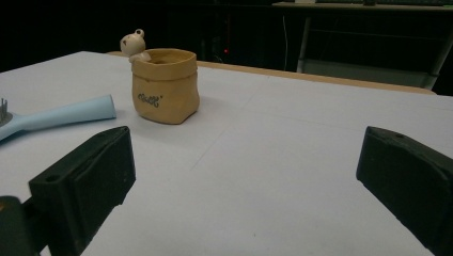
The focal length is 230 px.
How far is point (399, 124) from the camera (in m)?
0.278
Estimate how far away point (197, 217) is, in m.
0.171
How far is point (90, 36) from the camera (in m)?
1.338
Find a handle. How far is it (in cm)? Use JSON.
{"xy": [59, 115], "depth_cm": 27.9}
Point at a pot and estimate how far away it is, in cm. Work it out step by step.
Position in the image: (165, 89)
Opposite edges: (133, 86), (197, 86)
Span in pixels = 197 - 133 = 64 px
True span: about 7.6 cm
Distance = focal length * true span / span in pixels = 230 * 7.6 / 64 = 27.3 cm
